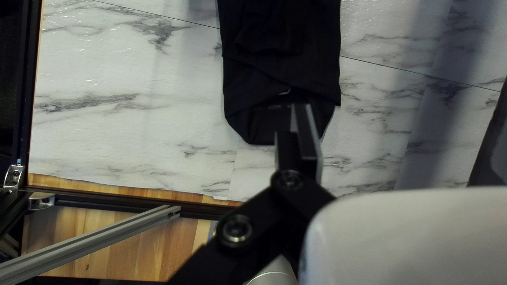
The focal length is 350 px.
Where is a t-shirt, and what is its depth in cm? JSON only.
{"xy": [281, 10], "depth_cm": 50.0}
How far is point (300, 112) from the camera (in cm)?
13.6
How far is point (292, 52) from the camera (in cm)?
51.4
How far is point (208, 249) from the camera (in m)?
0.093
